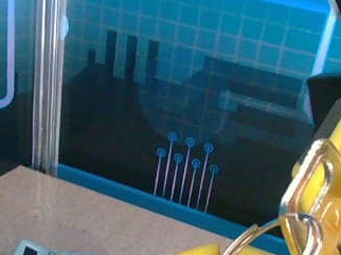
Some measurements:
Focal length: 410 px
<question>Distance from camera: which is greater, the surface at 313,111 or the small silver-grey key located at 333,213? Use a full sentence.</question>
<answer>Between the surface at 313,111 and the small silver-grey key located at 333,213, the more distant from the lens is the surface at 313,111.</answer>
<question>Distance from camera: which is greater, the surface at 288,73 or the surface at 309,201? Use a full sentence.</question>
<answer>Between the surface at 288,73 and the surface at 309,201, the more distant from the lens is the surface at 288,73.</answer>
<question>Give me the depth of the surface at 41,1. Use mm. Use a full sentence.</question>
<answer>From the viewpoint of this photo, the surface at 41,1 is 770 millimeters away.</answer>
<question>Now find how far the surface at 309,201 is from the small silver-grey key located at 333,213. Use mm. Use a full sentence.</question>
<answer>The distance from the small silver-grey key located at 333,213 to the surface at 309,201 is 15 millimeters.</answer>
<question>What is the true 3D distance from the surface at 31,97 to the surface at 288,73 in mm? Use a full sentence.</question>
<answer>The surface at 31,97 and the surface at 288,73 sit about 499 millimeters from each other.</answer>
<question>Tell me the distance from the viewpoint to the surface at 31,97. Use mm. Use a full sentence.</question>
<answer>The camera sees the surface at 31,97 at a depth of 841 millimeters.</answer>
<question>How far back from the lens is the surface at 111,70 in mm? Use a full sentence.</question>
<answer>Seen from the camera, the surface at 111,70 lies at a depth of 797 millimeters.</answer>
